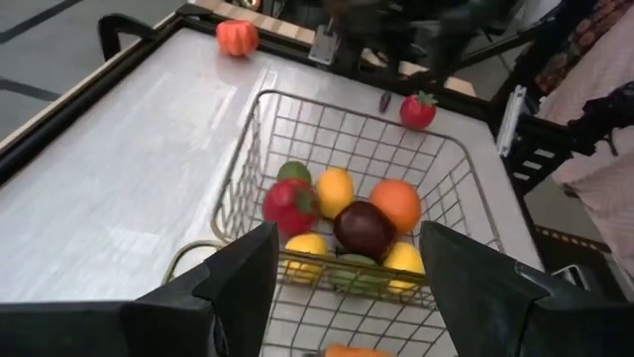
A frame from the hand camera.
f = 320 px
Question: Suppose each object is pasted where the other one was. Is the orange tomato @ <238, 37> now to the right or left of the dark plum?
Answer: Right

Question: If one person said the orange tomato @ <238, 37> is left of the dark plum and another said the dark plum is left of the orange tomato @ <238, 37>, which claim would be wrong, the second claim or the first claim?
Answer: The second claim

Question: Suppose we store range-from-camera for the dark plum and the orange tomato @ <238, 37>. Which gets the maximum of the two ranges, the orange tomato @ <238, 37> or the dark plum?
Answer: The orange tomato

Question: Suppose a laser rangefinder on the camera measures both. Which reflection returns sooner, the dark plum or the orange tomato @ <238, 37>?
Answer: The dark plum

